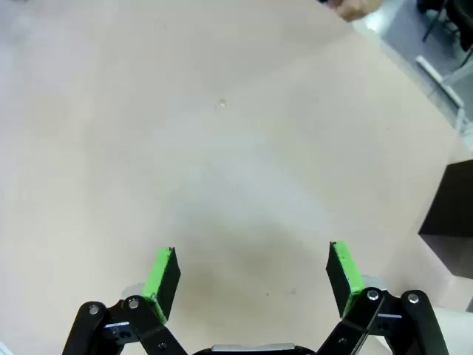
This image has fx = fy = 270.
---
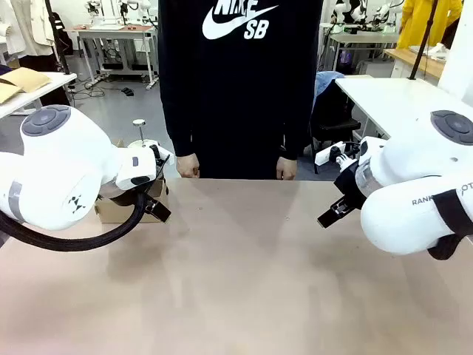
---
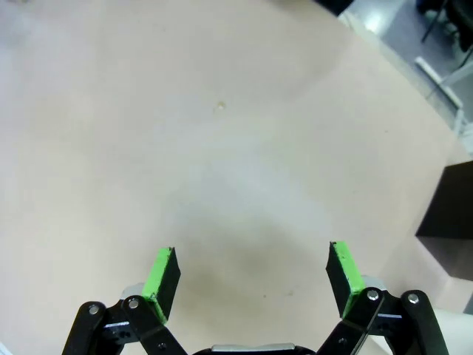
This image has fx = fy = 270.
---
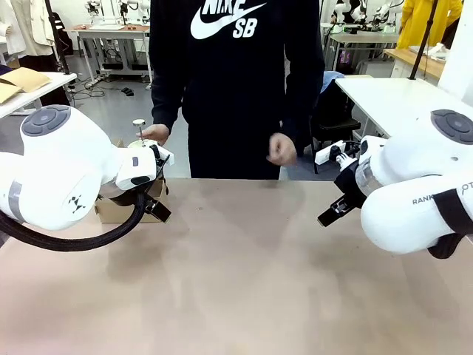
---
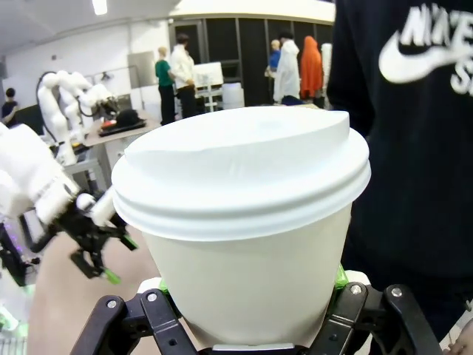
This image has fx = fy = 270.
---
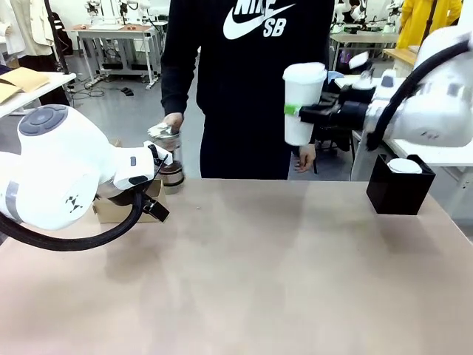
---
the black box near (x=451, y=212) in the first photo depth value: 23.6 cm.
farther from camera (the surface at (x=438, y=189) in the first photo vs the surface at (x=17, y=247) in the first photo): The surface at (x=438, y=189) in the first photo.
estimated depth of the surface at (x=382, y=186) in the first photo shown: 27.1 cm.
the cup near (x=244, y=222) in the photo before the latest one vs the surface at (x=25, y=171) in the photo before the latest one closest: The cup near (x=244, y=222) in the photo before the latest one.
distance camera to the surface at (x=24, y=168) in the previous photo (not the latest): 35.5 cm.
